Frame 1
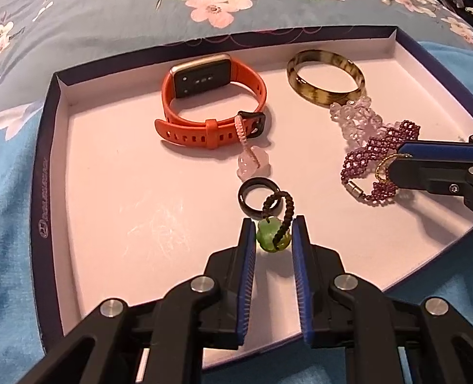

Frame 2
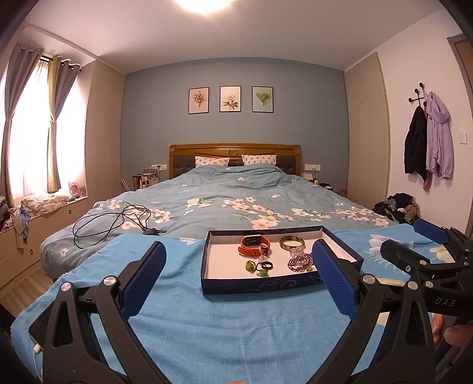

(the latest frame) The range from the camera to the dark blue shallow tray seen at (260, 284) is 25 cm.
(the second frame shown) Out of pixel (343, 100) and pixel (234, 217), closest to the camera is pixel (234, 217).
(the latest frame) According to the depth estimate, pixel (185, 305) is 22 cm from the camera.
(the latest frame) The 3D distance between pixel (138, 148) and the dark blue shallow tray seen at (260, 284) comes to 282 cm.
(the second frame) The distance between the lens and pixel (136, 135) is 242 cm.
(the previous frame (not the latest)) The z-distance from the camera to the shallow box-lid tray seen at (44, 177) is 13 cm.
